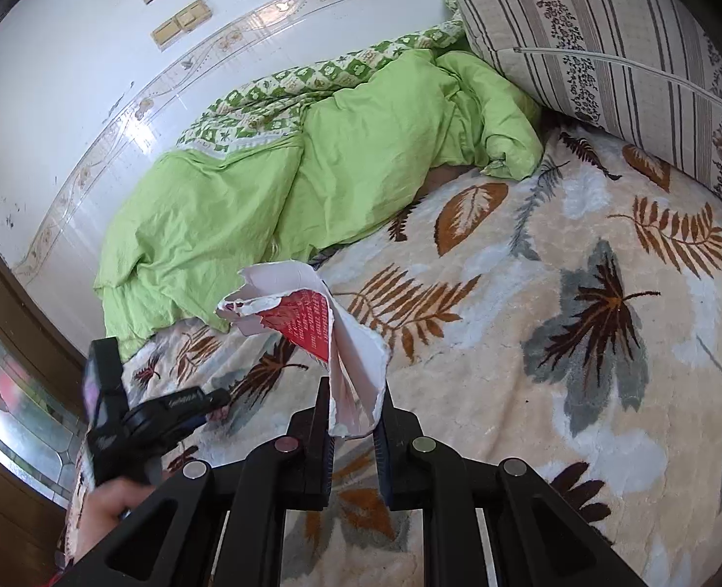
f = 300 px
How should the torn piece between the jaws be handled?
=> Grip it lightly so that its thin, curled sides don't get crushed or torn further.
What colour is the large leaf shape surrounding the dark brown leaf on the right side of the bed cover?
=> Grey
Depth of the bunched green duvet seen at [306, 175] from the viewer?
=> 0.473 meters
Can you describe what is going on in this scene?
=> A black two-jawed gripper is holding a torn, curled piece of white and red card or paper above a bed. The bed has a leaf-patterned cover, with bunched bedding against the wall and a large striped cushion or pillow at the upper right. At the left, a hand is next to a second black device.
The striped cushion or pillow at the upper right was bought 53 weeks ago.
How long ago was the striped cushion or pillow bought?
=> It was bought 53 weeks ago.
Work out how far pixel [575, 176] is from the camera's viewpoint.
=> 0.318 meters
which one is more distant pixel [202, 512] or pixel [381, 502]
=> Pixel [381, 502]
